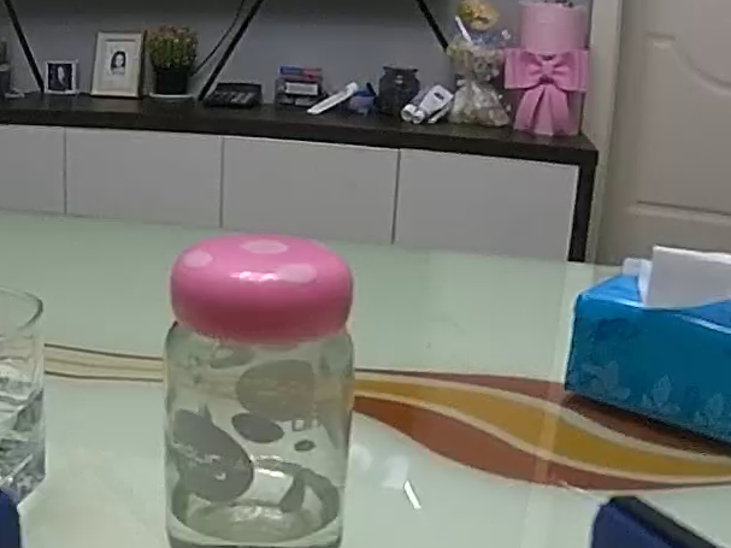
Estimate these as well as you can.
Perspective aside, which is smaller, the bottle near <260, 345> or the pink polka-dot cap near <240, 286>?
pink polka-dot cap

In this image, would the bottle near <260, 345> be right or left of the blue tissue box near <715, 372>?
left

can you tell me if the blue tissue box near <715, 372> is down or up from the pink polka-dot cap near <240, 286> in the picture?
down

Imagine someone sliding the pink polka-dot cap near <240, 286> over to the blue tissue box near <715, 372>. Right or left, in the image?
right

